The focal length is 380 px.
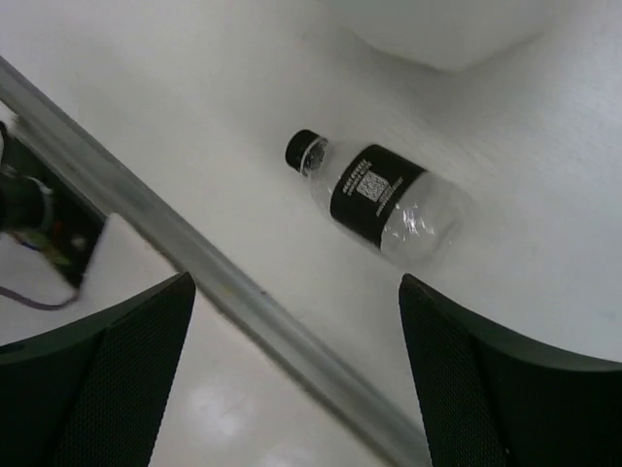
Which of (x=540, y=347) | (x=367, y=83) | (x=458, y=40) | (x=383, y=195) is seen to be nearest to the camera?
(x=540, y=347)

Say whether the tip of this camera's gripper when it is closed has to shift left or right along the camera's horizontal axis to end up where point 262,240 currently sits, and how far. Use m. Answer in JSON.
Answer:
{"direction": "left", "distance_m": 0.037}

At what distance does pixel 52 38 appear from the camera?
0.429 m

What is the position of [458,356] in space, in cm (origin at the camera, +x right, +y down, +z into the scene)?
(3.5, 2.8, 9.0)

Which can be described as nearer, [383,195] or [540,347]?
[540,347]

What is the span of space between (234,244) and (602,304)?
285 mm

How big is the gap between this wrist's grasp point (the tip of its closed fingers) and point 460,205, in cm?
17.1

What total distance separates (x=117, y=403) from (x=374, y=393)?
0.842 ft

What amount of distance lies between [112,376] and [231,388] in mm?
300

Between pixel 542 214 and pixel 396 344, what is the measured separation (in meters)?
0.142

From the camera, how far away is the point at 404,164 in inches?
9.43

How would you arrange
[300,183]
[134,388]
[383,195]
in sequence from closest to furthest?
[134,388] < [383,195] < [300,183]

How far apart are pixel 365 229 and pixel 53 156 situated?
0.411 meters

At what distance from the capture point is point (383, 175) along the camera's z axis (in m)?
0.235

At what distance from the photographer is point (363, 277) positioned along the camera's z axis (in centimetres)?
30.7

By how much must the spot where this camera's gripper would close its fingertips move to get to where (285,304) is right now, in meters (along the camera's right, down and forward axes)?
(-0.017, 0.041, 0.190)

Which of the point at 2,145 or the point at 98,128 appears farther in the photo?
the point at 2,145

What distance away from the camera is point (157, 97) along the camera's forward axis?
0.375m

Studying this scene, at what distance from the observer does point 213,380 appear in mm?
377

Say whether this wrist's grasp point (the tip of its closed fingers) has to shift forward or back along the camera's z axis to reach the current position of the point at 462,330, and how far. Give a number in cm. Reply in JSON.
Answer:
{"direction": "back", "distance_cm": 5.9}

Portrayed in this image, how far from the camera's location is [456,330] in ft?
0.299

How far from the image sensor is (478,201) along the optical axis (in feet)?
0.874

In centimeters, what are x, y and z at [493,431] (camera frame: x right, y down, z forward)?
(3.5, 3.7, 7.2)

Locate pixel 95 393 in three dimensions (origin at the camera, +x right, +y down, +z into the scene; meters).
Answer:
(-0.049, 0.035, 0.085)

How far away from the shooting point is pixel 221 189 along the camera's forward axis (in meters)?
0.355

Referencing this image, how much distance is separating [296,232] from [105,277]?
244 millimetres

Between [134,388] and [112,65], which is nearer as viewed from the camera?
[134,388]
